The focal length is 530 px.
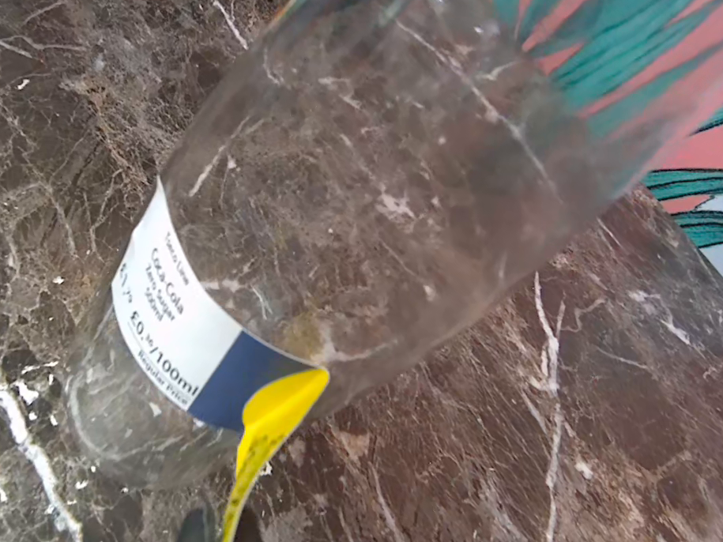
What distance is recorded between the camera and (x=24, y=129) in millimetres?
243

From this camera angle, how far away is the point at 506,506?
28.0cm

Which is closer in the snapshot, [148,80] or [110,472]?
[110,472]

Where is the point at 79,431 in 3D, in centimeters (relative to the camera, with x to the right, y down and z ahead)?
(-10.7, 5.9, 18.7)

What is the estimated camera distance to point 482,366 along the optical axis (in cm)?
31.5

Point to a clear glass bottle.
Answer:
(378, 201)

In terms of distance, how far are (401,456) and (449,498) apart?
0.03m

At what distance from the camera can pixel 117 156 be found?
10.38 inches

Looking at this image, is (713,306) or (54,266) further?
(713,306)

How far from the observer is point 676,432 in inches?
14.17

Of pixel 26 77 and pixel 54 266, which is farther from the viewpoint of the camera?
pixel 26 77

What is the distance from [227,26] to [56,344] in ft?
0.83

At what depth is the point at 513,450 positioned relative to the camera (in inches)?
11.72

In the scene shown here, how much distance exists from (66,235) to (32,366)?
0.06 m

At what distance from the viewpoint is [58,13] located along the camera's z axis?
29.3 cm

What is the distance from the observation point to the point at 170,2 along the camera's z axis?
1.138ft

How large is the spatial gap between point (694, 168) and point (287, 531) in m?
0.44

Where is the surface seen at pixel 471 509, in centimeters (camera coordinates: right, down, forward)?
(4.4, 9.8, 26.9)
